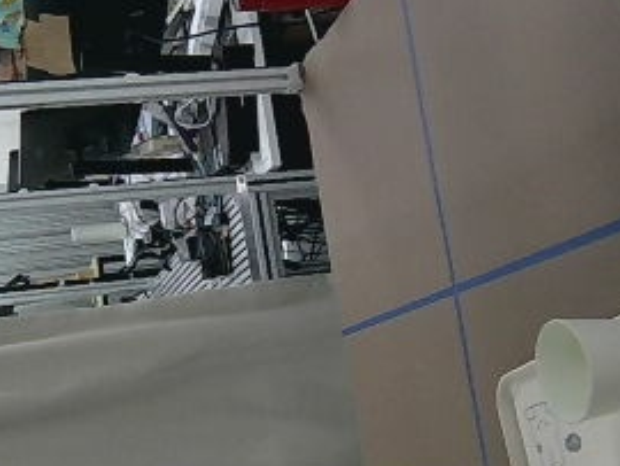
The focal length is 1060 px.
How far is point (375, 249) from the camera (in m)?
1.358
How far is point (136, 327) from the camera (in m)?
2.052
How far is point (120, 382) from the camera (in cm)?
202.2
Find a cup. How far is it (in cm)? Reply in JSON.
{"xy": [602, 366], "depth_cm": 74.0}
